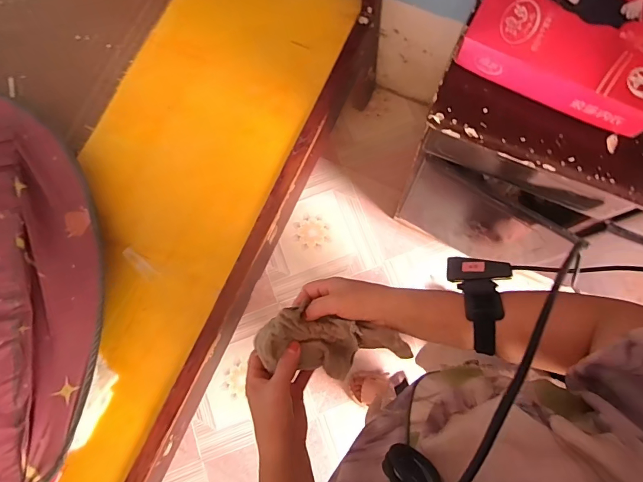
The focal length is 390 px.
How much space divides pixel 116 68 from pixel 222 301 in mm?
814

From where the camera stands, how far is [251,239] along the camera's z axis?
3.611 ft

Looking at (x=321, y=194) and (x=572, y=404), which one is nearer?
(x=572, y=404)

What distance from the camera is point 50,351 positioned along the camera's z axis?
3.303ft

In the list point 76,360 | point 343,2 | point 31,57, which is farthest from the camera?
point 31,57

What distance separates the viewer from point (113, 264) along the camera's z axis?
106.3 centimetres

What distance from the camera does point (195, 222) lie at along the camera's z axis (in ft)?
3.57

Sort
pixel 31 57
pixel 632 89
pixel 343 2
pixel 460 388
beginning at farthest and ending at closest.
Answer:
pixel 31 57 → pixel 343 2 → pixel 632 89 → pixel 460 388

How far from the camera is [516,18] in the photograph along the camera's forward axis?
672 mm

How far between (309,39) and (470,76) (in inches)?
24.40

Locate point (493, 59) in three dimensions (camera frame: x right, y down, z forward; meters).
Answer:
(0.312, -0.329, 0.687)

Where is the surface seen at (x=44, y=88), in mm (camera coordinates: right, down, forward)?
(-851, -470, 1235)

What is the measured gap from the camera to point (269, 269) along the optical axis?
4.983 ft

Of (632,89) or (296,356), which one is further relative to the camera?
(632,89)

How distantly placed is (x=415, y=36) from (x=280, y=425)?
134.3 cm

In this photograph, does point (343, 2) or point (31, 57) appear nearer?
point (343, 2)

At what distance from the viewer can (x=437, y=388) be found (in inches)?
12.08

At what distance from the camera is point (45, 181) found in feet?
3.55

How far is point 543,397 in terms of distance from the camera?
24.5 centimetres

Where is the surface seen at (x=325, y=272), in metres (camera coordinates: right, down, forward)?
(0.017, 0.119, 1.486)

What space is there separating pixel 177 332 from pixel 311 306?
2.358 feet

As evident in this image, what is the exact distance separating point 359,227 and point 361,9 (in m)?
0.75

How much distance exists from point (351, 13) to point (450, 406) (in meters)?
1.21
